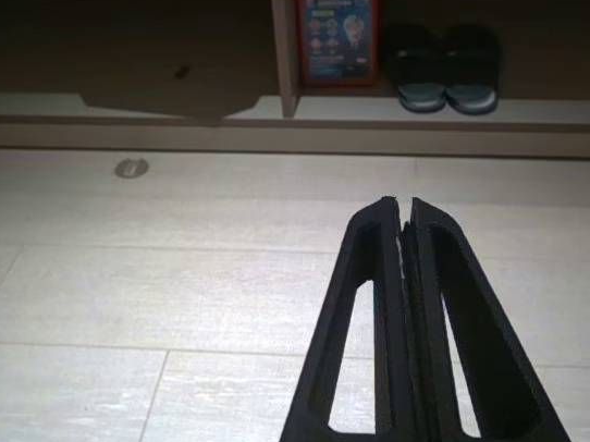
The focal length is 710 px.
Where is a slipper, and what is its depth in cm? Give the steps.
Position in the image: (470, 41)
Edge pixels: (445, 70), (499, 70)
Apparent size = 499 - 445 = 54 px
True size: about 9.5 cm
Depth = focal length * true size / apparent size = 710 * 9.5 / 54 = 124.9 cm
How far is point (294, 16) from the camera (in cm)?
116.0
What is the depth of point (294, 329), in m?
0.970
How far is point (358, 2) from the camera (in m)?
1.180
